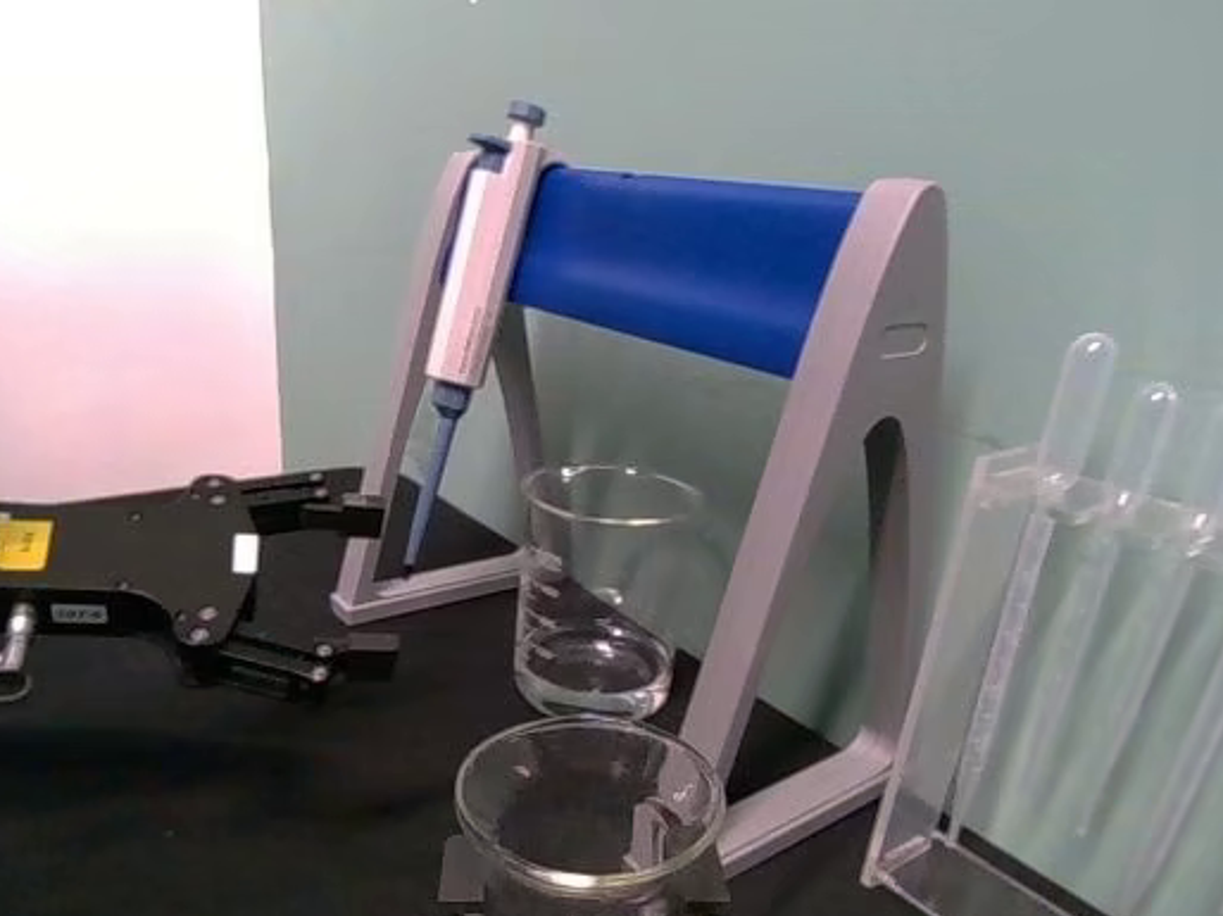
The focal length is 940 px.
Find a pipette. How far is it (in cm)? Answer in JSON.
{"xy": [498, 191], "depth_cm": 45.1}
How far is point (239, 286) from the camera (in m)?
1.025
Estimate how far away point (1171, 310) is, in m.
0.333
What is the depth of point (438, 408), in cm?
48.2
